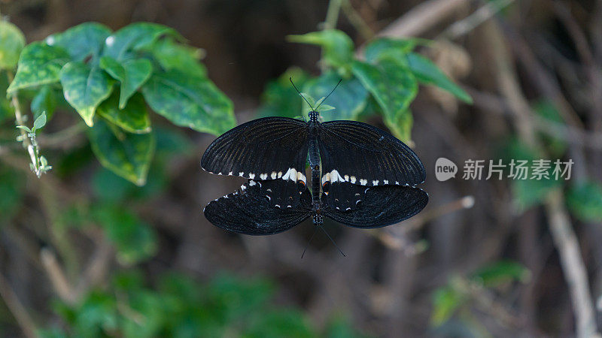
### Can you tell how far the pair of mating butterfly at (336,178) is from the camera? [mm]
About 329 mm

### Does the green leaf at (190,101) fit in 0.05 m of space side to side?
Yes

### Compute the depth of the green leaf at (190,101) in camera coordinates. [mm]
About 348 mm

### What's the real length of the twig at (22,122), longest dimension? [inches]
About 1.8 in

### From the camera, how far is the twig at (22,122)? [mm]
About 340 mm

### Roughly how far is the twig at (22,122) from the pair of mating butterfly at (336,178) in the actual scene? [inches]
About 5.1 in

